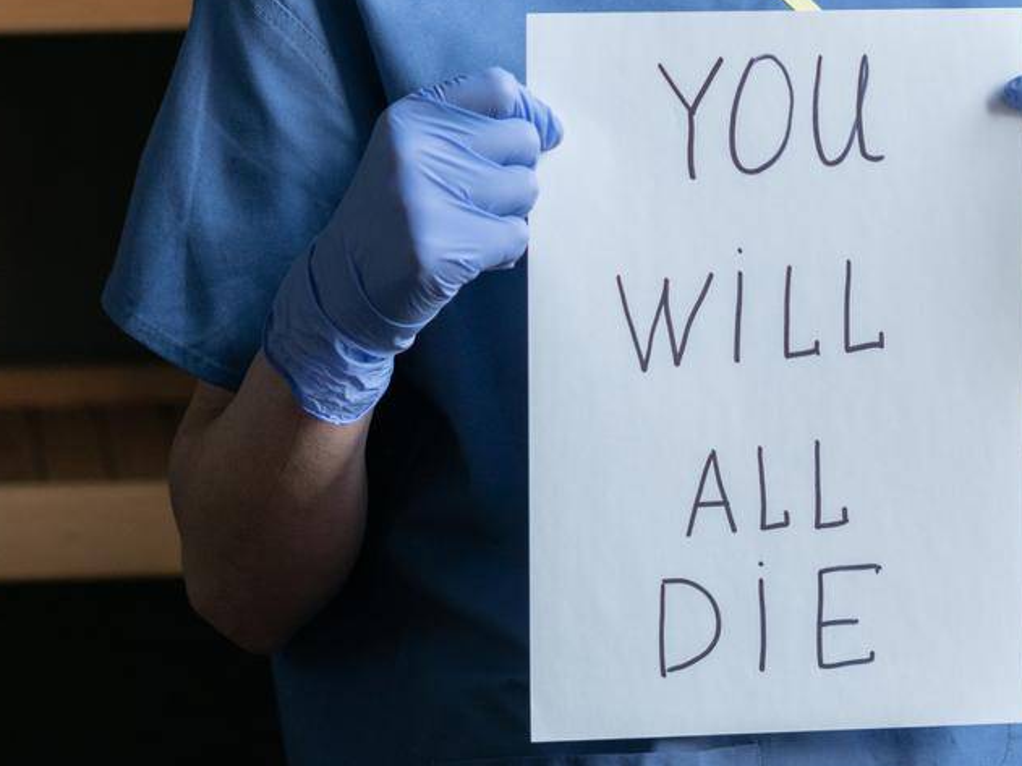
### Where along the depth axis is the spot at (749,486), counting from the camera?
roughly 1.65 metres

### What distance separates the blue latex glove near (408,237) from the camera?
roughly 1.56 metres

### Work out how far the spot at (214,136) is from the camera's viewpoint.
roughly 1.70 metres

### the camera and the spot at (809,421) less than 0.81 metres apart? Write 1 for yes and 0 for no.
0

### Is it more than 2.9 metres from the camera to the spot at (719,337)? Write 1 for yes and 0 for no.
0

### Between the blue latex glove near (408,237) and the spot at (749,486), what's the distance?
roughly 0.20 metres

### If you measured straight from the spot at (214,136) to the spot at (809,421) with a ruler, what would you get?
roughly 0.29 metres

